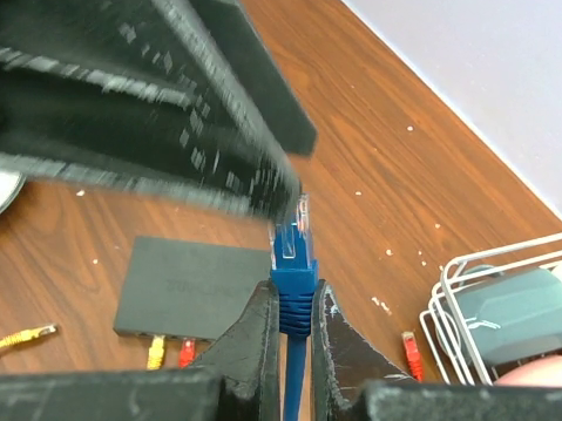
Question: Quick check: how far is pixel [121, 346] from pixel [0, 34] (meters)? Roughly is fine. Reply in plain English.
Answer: Measured point to point, pixel [121, 346] and pixel [0, 34] are 0.40 m apart.

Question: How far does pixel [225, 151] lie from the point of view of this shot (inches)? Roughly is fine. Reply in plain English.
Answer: From the viewpoint of this photo, pixel [225, 151] is 4 in away.

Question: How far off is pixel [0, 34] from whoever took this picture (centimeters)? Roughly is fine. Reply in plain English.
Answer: Pixel [0, 34] lies at roughly 10 cm from the camera.

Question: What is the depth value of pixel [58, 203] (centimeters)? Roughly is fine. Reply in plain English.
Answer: In this image, the depth of pixel [58, 203] is roughly 52 cm.

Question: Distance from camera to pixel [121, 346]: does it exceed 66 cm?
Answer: No

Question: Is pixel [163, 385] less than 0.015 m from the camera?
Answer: No

